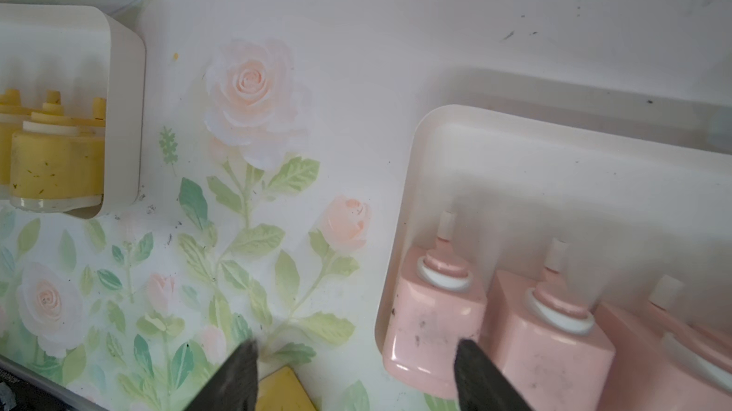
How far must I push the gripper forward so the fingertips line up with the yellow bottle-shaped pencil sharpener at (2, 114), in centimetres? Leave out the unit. 20.3
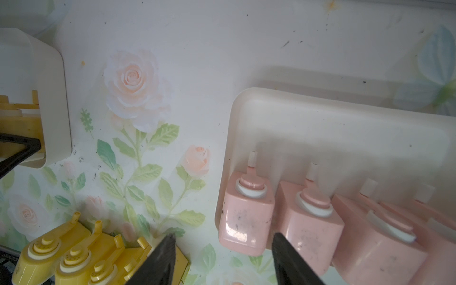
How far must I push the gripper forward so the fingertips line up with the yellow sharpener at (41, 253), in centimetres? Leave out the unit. 8.7
